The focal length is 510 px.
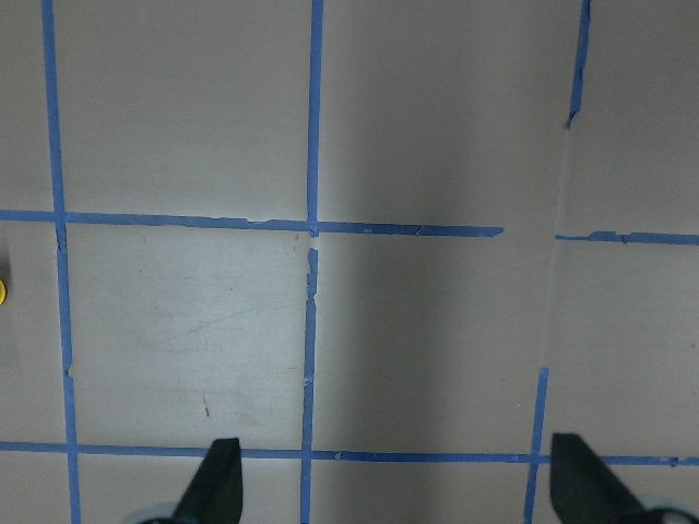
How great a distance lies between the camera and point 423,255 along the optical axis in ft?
1.636

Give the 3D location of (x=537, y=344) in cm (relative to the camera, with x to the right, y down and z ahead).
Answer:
(18.9, 8.2, 51.8)

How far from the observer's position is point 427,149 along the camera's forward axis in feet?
1.578

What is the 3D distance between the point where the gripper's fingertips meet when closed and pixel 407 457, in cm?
40.6

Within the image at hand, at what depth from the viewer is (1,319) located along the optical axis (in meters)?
0.498

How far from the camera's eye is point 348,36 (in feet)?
1.515

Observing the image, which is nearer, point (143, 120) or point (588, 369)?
point (143, 120)

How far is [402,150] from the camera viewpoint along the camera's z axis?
48.1 cm

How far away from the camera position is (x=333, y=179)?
0.484m

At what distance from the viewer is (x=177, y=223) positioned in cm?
48.7

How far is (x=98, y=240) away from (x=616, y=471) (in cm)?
58.6

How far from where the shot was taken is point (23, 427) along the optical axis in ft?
1.700

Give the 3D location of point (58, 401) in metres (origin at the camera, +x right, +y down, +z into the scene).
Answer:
(-0.299, 0.140, 0.514)

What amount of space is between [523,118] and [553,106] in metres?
0.030

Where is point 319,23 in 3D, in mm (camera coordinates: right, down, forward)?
(-30, -218, 459)

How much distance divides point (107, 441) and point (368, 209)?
36.0 centimetres

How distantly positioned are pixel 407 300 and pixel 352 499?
0.739 ft

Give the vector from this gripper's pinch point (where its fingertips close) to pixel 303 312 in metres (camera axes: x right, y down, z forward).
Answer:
(-0.062, -0.009, 0.345)

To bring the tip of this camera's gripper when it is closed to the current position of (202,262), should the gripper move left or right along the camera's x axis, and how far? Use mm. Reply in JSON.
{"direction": "left", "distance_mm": 159}

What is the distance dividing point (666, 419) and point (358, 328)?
1.129 ft

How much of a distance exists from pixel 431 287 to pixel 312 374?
15.0 centimetres

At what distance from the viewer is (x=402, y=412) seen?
0.526 metres

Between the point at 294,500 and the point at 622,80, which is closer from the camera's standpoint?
the point at 622,80

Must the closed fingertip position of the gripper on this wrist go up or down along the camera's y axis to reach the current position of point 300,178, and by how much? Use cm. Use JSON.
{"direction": "up", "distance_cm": 13.9}
